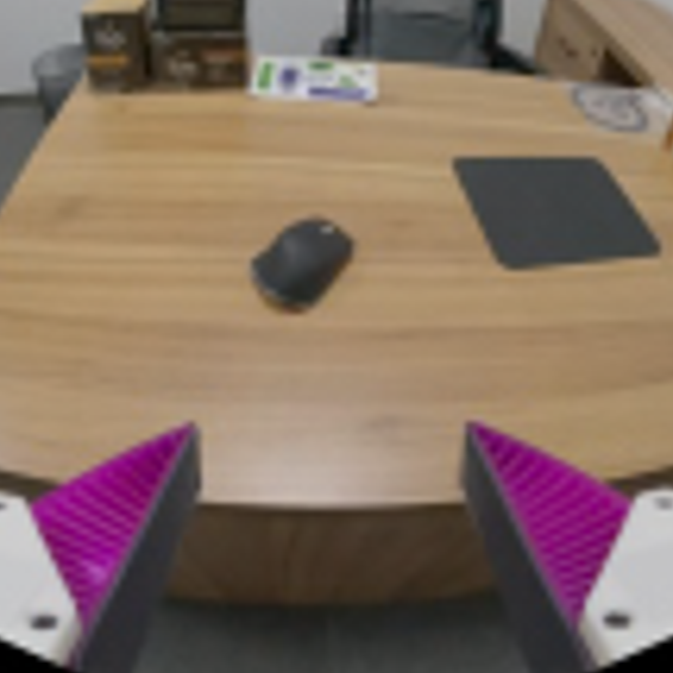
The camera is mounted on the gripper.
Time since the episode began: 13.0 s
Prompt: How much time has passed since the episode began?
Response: 13.0 seconds have passed since the episode began.

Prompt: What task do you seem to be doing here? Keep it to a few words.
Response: Possibly moving the mouse to the pad

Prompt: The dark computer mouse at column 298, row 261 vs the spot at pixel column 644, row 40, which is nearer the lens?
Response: the dark computer mouse at column 298, row 261

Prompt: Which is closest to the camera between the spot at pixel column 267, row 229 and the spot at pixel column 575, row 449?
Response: the spot at pixel column 575, row 449

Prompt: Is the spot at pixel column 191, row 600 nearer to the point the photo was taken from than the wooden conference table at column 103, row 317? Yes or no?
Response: no

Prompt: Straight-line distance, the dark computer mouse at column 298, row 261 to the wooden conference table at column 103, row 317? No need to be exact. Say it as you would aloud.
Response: two hundred three millimetres

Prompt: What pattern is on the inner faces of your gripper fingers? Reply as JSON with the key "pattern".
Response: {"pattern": "parallel ridges"}

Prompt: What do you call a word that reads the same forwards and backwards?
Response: A word that reads the same both ways is called a palindrome.

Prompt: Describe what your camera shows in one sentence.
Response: An open gripper faces a wooden desk holding a dark computer mouse and a dark grey pad, with boxes and a chair toward the back.

